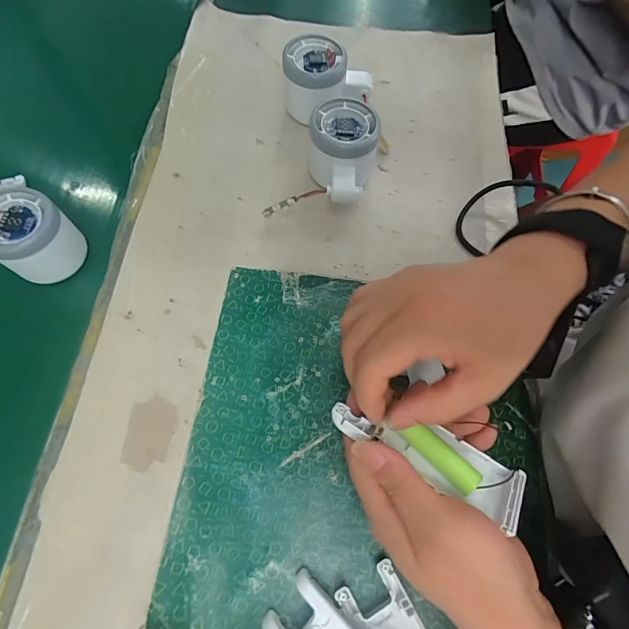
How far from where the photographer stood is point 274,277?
1.012 ft

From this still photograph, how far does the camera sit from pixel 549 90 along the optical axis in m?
0.663

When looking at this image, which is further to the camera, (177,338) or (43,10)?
(43,10)

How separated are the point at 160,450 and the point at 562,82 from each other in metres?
0.826

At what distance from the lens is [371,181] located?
35.2 centimetres

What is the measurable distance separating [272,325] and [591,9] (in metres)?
0.739

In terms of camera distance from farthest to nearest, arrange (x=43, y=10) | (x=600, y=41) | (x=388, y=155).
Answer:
1. (x=43, y=10)
2. (x=600, y=41)
3. (x=388, y=155)

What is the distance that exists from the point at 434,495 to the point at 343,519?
3.82 inches

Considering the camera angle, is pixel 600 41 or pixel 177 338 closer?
pixel 177 338

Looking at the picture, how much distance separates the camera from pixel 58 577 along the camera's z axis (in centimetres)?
22.9

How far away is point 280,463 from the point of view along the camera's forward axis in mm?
254

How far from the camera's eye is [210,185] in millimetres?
348

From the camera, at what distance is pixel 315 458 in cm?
25.5

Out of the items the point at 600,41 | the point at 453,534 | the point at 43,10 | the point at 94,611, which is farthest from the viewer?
the point at 43,10

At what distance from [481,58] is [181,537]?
1.809 ft

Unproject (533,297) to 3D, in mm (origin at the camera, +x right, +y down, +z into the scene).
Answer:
(101, -7, 169)

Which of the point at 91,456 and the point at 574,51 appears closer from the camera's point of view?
the point at 91,456

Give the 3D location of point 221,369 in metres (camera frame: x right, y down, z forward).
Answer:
(-0.069, 0.042, 0.279)

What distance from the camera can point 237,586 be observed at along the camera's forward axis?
22.5cm

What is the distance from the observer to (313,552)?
0.765 ft

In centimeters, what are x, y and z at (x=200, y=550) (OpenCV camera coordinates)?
(-7.2, 14.8, 23.2)

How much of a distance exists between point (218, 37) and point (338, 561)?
0.525m

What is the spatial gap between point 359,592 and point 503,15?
36.51 inches
